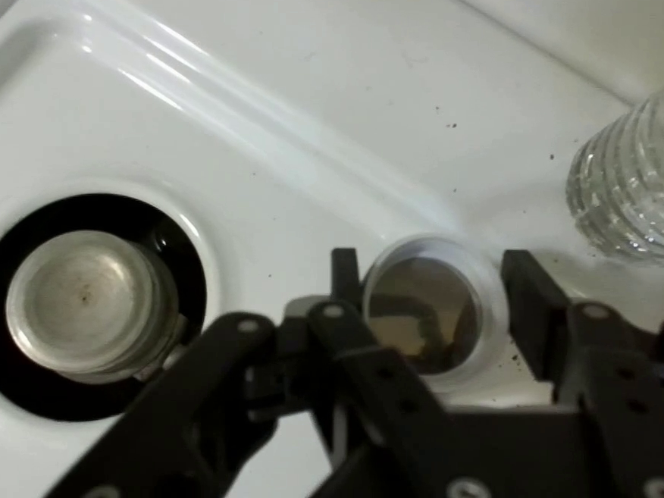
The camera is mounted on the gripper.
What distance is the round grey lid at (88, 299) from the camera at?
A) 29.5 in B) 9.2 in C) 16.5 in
B) 9.2 in
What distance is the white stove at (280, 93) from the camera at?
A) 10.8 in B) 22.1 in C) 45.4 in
A) 10.8 in
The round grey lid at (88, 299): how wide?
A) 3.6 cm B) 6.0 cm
B) 6.0 cm
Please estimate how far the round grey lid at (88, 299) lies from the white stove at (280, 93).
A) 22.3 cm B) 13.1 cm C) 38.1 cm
B) 13.1 cm
